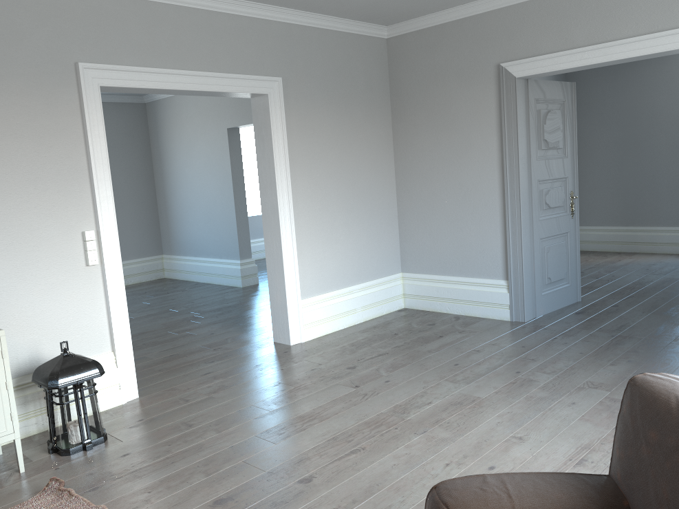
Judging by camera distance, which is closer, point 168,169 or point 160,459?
point 160,459

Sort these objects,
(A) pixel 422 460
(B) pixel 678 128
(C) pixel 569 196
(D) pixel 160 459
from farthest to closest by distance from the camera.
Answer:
(B) pixel 678 128, (C) pixel 569 196, (D) pixel 160 459, (A) pixel 422 460

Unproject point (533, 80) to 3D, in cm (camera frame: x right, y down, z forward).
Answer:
(165, -148, 518)

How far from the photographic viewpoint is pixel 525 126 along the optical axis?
16.9ft

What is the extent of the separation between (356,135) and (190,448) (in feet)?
10.9

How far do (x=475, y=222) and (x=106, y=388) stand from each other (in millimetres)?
3343

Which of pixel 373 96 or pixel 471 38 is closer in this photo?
pixel 471 38

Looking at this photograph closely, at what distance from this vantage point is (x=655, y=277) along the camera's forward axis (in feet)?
21.9

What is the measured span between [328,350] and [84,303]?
1895 mm

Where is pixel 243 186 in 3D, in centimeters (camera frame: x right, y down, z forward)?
(-126, -91, 807)

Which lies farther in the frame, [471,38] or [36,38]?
[471,38]

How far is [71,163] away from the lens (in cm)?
379

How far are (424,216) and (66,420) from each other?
145 inches

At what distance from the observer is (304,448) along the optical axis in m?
3.18

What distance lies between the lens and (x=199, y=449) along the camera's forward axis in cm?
327

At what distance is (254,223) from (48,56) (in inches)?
278

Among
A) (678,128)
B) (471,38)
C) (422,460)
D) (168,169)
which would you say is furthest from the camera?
(168,169)

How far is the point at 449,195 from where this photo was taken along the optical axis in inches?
223

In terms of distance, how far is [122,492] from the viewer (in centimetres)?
287

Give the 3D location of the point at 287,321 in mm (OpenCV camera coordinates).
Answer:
(-438, 562, 5119)

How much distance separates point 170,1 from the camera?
4.21m

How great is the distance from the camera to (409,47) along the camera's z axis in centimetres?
571

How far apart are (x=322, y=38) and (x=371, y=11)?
47cm
